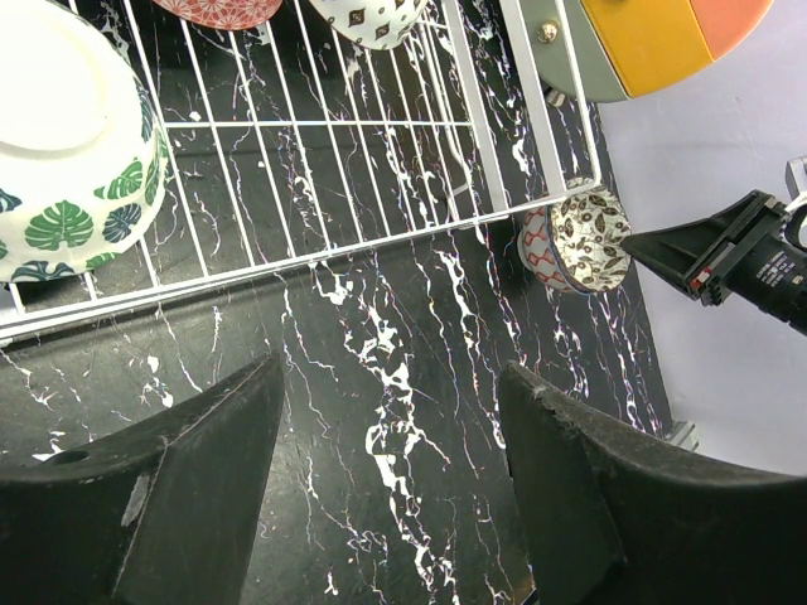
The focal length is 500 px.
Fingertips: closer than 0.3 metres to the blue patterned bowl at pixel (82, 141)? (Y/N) Y
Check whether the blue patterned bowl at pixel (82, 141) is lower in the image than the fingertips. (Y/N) N
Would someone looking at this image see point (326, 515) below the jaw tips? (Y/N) Y
